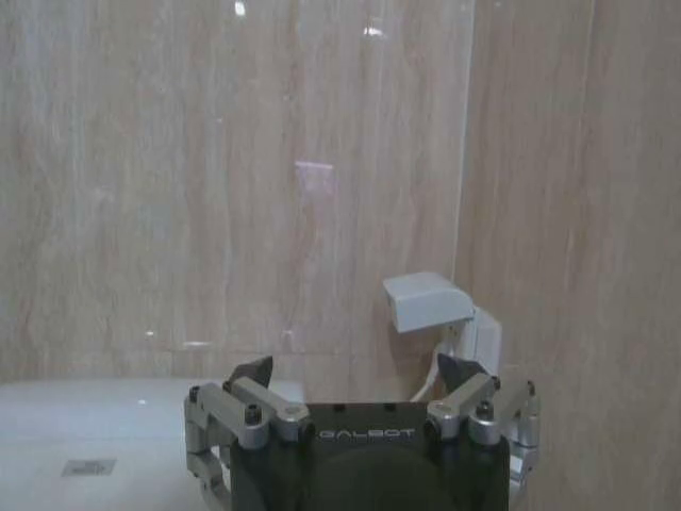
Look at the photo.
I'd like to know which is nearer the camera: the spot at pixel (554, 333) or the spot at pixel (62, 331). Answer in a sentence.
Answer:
Looking at the spot at pixel (554, 333) and the spot at pixel (62, 331), the camera sits closer to the spot at pixel (554, 333).
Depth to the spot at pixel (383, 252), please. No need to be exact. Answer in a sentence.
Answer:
From where the picture was taken, the spot at pixel (383, 252) is about 58 centimeters away.
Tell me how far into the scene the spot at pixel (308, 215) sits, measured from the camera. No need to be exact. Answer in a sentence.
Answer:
The camera is separated from the spot at pixel (308, 215) by 56 centimeters.
